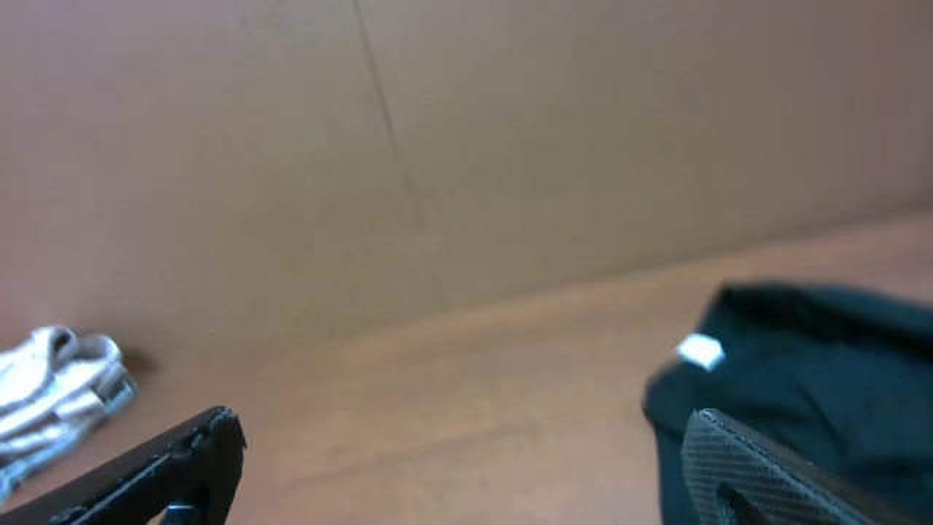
TCP approach offset of the black cloth seen at <821, 378> = 172 mm
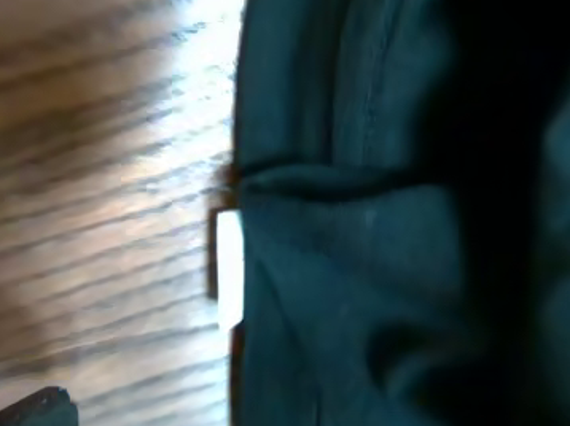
TCP approach offset of the black cloth seen at <535, 116> = 36 mm
